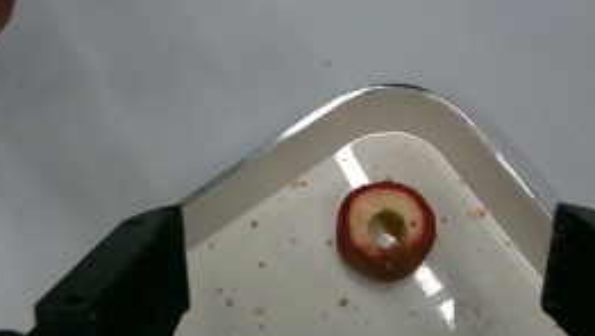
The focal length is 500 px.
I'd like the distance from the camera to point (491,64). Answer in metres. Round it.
0.17 m
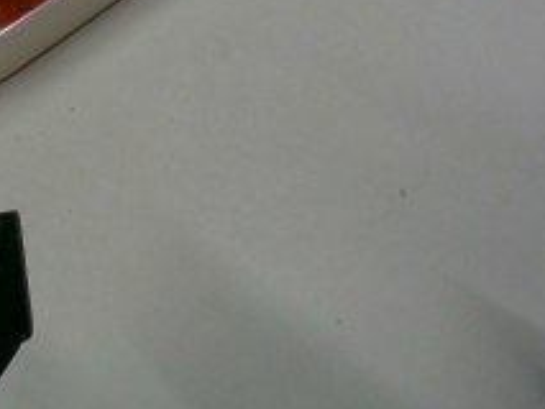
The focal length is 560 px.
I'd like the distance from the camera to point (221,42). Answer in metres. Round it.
0.18 m
